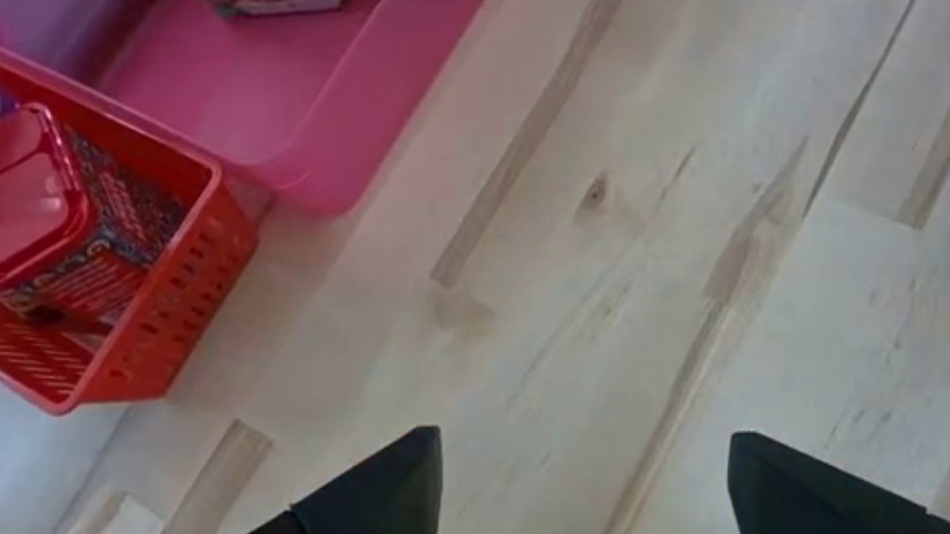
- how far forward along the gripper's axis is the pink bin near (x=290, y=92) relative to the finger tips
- Around 25.5 cm.
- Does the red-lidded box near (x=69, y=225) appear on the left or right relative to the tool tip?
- Left.
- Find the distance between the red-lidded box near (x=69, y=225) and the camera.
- Around 22.7 cm.
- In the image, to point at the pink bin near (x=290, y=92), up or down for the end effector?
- Up.
